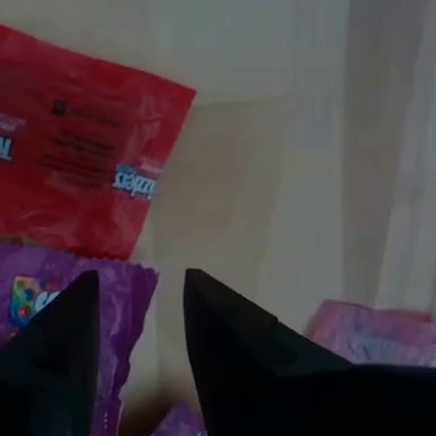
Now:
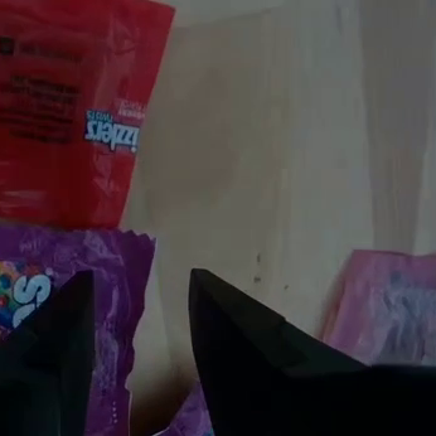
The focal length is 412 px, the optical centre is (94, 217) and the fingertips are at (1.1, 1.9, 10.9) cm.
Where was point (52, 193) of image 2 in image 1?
[79, 226]
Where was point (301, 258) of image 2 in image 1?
[279, 303]
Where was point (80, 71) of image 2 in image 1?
[115, 133]
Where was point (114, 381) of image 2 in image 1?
[110, 390]
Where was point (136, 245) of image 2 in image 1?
[142, 276]
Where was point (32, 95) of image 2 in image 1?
[75, 147]
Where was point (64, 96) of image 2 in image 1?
[101, 151]
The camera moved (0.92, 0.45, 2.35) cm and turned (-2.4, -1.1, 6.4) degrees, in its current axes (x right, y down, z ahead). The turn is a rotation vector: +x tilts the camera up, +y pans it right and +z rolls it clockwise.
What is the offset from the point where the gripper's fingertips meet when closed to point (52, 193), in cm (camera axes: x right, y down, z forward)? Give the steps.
Match in image 1: (79, 226)
Lens distortion: small
Without the rotation = (79, 226) rotated by (2.4, 1.1, -6.4) degrees = (87, 210)
Parallax in x = 87 - 52 = 35 px
Pixels from centre = 87 - 94 = -7 px
Depth = (focal length · move right - pixels from centre · move ahead) / parallax = (412 · 0.92 - (-7) · 2.35) / 35 = (379.04 - (-16.45)) / 35 = 395.49 / 35 = 11.3 cm
Right of the camera = (x - centre x) · depth / focal length = (52 - 94) · 11.3 / 412 = -1.2 cm
Down from the camera = (y - centre y) · depth / focal length = (193 - 217) · 11.3 / 412 = -0.7 cm
From the fingertips = (right, down, depth) - fingertips = (-1.2, -0.7, 11.3) - (1.1, 1.9, 10.9) = (-2.3, -2.6, 0.4) cm
Is that point where the fingertips would close? no
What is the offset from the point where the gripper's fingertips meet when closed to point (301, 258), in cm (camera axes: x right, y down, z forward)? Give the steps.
Match in image 1: (279, 303)
Lens distortion: small
Without the rotation = (279, 303) rotated by (2.4, 1.1, -6.4) degrees = (295, 264)
Parallax in x = 295 - 301 = -6 px, too small to triangulate
Depth ≈ 14.1 cm
Right of the camera = (x - centre x) · depth / focal length = (301 - 94) · 14.1 / 412 = 7.1 cm
Down from the camera = (y - centre y) · depth / focal length = (258 - 217) · 14.1 / 412 = 1.4 cm
From the fingertips = (right, down, depth) - fingertips = (7.1, 1.4, 14.1) - (1.1, 1.9, 10.9) = (6.0, -0.5, 3.2) cm
Is that point where the fingertips would close? no
